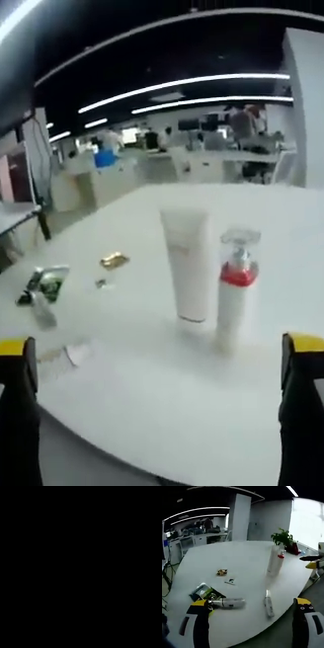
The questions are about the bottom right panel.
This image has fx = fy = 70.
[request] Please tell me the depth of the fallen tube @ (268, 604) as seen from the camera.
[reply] Around 9.0in.
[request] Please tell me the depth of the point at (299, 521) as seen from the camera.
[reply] Around 57.1in.
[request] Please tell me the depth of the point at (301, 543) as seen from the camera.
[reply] Around 67.6in.
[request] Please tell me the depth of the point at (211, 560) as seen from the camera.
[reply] Around 21.8in.
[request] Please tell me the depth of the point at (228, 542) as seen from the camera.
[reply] Around 44.3in.
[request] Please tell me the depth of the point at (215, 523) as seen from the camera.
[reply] Around 167.4in.
